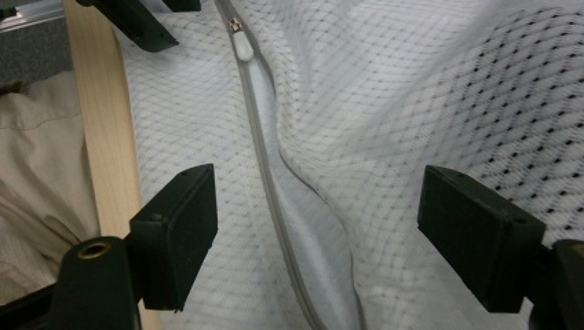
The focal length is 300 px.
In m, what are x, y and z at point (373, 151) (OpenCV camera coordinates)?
(0.048, -0.007, 0.175)

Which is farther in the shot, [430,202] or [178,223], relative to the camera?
[430,202]

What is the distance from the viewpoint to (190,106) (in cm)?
18.7

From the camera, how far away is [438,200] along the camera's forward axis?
94 mm

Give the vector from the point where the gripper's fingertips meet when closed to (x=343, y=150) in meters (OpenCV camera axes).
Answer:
(0.022, -0.015, 0.065)

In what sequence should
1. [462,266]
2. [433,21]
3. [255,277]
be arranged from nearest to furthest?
1. [462,266]
2. [255,277]
3. [433,21]

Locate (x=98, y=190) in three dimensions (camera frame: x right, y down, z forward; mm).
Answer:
(-123, 16, 189)

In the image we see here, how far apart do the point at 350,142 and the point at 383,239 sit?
5.9 cm

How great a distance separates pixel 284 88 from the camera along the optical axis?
0.189 m

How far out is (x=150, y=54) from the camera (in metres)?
0.202

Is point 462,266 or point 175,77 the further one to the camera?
point 175,77

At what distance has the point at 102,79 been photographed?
0.708 feet

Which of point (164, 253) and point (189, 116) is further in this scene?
point (189, 116)

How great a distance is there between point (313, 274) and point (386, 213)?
50mm

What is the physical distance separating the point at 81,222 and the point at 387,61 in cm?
26.2

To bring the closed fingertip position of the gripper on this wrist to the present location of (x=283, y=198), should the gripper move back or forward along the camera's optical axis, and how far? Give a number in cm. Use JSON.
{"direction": "forward", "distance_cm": 5.4}

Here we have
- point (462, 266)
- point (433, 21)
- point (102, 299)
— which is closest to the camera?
point (102, 299)

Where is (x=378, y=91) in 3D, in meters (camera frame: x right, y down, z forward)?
(0.055, -0.046, 0.189)

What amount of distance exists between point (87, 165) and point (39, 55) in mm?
1303

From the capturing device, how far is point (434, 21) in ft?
0.651

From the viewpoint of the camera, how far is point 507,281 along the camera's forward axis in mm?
73

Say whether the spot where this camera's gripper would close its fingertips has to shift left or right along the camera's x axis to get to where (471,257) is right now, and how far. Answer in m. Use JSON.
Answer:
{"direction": "right", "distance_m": 0.040}

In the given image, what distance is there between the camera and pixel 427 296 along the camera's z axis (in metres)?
0.148

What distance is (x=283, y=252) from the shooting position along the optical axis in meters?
0.157

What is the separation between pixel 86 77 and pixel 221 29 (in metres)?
0.106

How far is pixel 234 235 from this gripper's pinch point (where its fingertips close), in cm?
6.9

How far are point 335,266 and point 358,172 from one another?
0.053m
